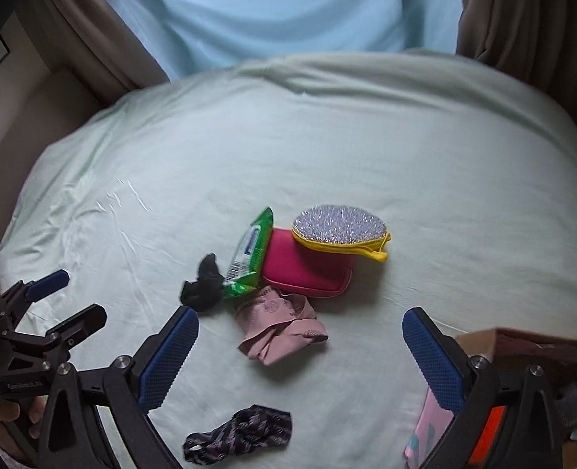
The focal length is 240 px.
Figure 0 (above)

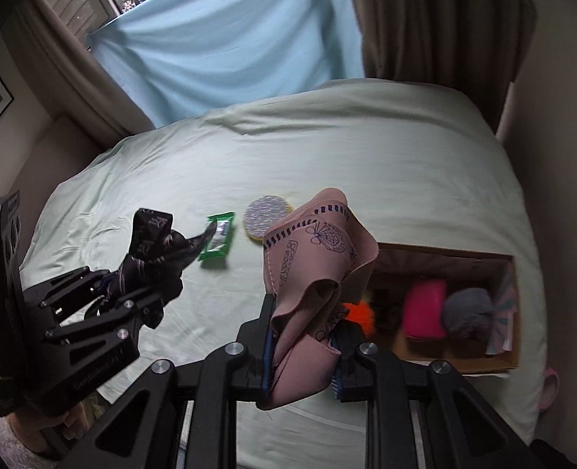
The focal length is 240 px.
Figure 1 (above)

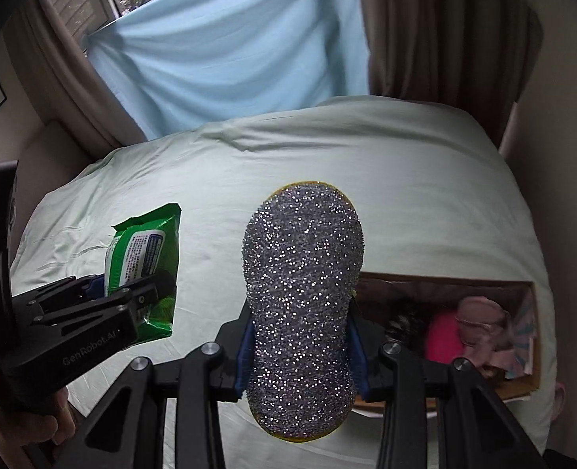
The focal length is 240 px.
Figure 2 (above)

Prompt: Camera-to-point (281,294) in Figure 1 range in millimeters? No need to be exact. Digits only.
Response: 102

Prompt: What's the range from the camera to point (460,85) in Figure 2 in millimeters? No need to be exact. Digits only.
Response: 539

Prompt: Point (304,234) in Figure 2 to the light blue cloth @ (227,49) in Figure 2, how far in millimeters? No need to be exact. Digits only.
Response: 974

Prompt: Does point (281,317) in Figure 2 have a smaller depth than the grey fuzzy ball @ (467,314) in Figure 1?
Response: Yes

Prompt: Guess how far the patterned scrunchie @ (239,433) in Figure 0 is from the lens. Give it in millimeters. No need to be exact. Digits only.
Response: 193

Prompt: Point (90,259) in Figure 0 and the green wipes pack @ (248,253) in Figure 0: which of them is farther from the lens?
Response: point (90,259) in Figure 0

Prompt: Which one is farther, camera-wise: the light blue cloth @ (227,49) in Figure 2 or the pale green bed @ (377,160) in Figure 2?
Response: light blue cloth

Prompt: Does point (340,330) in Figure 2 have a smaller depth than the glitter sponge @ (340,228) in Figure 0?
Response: Yes

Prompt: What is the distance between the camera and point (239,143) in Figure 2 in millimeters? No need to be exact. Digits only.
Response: 654

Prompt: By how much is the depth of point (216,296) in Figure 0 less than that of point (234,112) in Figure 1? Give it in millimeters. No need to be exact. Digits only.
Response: 413

